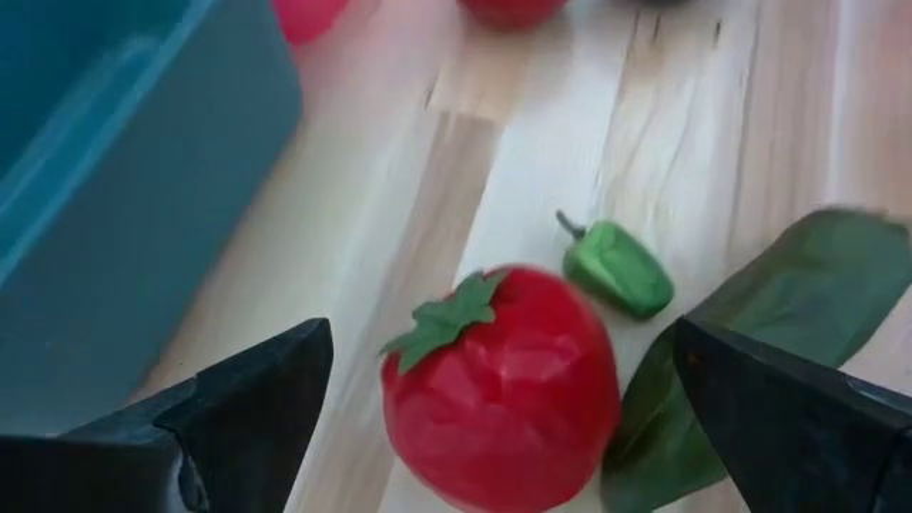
In camera depth, does carrying the small green pepper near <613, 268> to the red tomato near <502, 411> take it farther from the lens or closer to the lens?
=> closer
As pictured, are the gripper fingers to the right or the left of the dark green oblong vegetable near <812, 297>?
=> left
To put the dark green oblong vegetable where the red tomato near <502, 411> is, should it go right or left in the photo?
=> left
to avoid bumping into the small green pepper, should the gripper go left or right?
=> left
